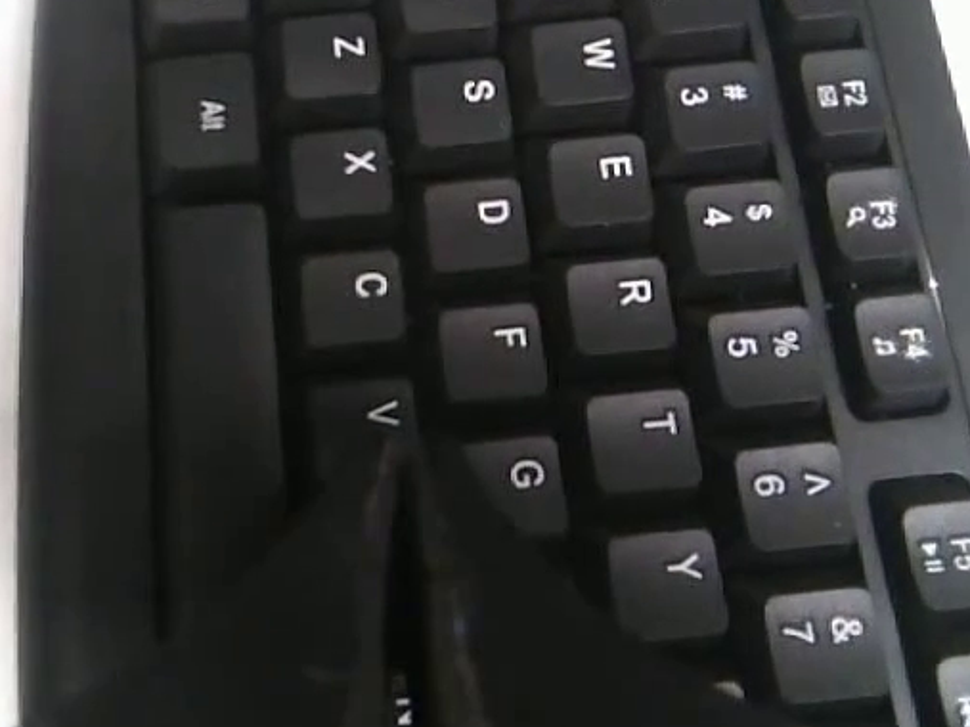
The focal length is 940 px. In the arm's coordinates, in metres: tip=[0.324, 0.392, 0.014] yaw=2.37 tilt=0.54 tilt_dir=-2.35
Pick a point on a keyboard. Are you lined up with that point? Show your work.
Keyboard: at (569, 173)
Going straight down, the gripper lands at: (401, 548)
Offset right in the image: about 0.024 m
Offset up in the image: about 0.054 m
Image right, in the arm's axes = (cos(yaw), sin(yaw)) = (cos(2.37), sin(2.37)) = (-0.717, 0.697)
Image up, in the arm's axes = (-sin(yaw), cos(yaw)) = (-0.697, -0.717)
Move = offset right * image right + offset up * image up = 0.024 * (-0.717, 0.697) + 0.054 * (-0.697, -0.717) = (-0.055, -0.022) m
New position = tip + move = (0.324, 0.392) + (-0.055, -0.022) = (0.269, 0.370) m
Length of the move = sqrt((-0.055)^2 + (-0.022)^2) = 0.059 m
Lined up (within 0.02 m)? 0.059 >= 0.02, so no
